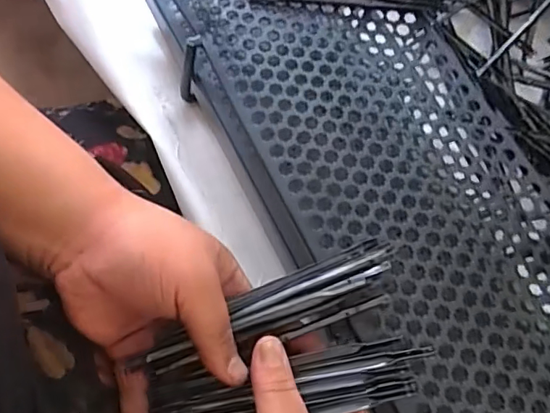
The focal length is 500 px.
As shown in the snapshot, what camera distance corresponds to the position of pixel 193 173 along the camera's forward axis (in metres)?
0.360

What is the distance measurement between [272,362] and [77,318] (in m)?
0.104

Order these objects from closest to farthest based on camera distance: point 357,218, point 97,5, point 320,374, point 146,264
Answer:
point 146,264 → point 320,374 → point 357,218 → point 97,5

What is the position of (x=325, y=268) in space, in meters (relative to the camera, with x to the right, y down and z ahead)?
(0.026, 0.033, 0.280)

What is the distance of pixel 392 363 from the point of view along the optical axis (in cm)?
26.2

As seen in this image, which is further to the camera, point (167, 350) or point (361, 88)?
point (361, 88)

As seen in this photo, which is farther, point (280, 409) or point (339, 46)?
point (339, 46)

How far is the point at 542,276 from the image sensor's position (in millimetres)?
298

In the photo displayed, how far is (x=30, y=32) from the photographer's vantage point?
989 mm

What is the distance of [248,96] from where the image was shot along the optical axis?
308 mm

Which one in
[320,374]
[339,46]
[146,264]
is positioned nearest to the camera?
[146,264]

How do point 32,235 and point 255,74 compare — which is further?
point 255,74

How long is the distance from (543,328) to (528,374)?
27 millimetres

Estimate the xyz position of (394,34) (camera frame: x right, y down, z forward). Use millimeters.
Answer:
(77, -113, 339)

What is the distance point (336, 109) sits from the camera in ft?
1.025

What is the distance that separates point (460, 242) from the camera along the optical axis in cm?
29.5

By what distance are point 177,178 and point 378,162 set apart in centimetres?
13.9

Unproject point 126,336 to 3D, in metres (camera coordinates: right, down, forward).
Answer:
(-0.082, 0.071, 0.271)

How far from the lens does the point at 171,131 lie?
1.229 feet

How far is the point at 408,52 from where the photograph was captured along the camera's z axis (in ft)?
1.096

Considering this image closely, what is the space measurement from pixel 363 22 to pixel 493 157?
0.384 feet

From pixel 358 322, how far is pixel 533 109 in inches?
9.59

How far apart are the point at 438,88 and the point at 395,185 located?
74mm
